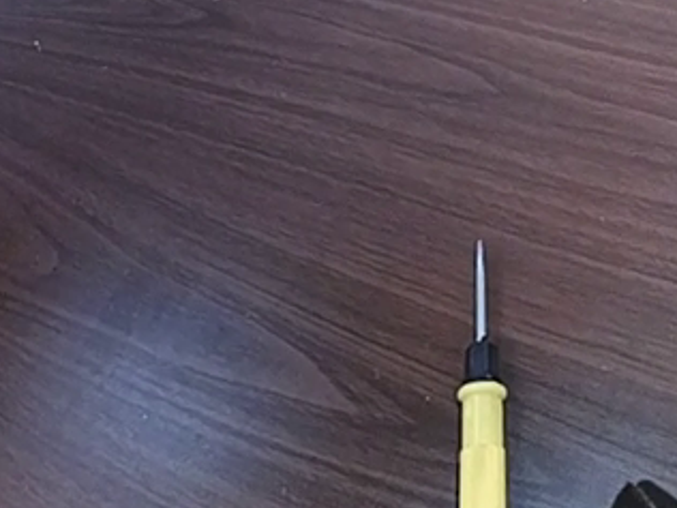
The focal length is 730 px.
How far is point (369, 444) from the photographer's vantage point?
28.5 centimetres

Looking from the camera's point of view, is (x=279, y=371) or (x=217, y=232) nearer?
(x=279, y=371)

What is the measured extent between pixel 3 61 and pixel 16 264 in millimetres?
202

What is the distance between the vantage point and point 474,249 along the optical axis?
32.3 centimetres

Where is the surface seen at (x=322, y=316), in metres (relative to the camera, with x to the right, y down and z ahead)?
(-0.007, 0.027, 0.322)

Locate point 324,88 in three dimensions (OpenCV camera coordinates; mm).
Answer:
(-8, -92, 400)

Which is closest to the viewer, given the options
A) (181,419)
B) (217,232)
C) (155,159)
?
(181,419)

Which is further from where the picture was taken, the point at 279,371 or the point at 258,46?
the point at 258,46

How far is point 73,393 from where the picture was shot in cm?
32.2

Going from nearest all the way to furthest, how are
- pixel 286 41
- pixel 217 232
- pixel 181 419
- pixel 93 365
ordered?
pixel 181 419 → pixel 93 365 → pixel 217 232 → pixel 286 41

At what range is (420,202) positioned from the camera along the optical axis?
13.57 inches

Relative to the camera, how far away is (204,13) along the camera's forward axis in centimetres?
46.4

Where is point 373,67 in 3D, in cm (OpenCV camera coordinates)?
(2.1, -10.5, 40.2)

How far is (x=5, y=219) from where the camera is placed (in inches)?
15.52

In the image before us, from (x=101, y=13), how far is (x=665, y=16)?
38.7 centimetres

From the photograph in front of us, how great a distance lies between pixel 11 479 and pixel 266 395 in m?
0.126

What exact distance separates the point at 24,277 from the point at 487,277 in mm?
239

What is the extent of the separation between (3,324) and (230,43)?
22.1cm

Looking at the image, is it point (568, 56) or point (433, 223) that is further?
point (568, 56)

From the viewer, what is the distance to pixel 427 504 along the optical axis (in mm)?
267

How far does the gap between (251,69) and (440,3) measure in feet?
0.402

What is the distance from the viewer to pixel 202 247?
1.168 feet

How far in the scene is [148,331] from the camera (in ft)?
1.095
